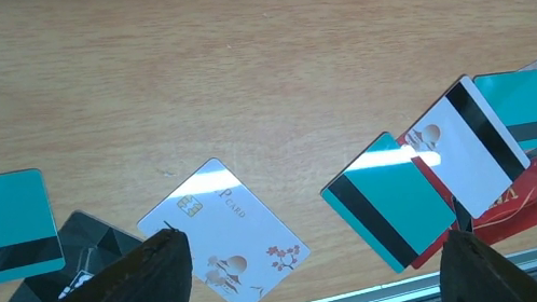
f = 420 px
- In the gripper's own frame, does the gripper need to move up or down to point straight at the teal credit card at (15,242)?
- Down.
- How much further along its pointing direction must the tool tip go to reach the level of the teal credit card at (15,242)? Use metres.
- 0.077 m.
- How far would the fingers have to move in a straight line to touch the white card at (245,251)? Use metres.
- 0.155 m.
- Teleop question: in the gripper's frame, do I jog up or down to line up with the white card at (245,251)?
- Down.
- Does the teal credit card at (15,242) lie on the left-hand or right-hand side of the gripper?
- Left.
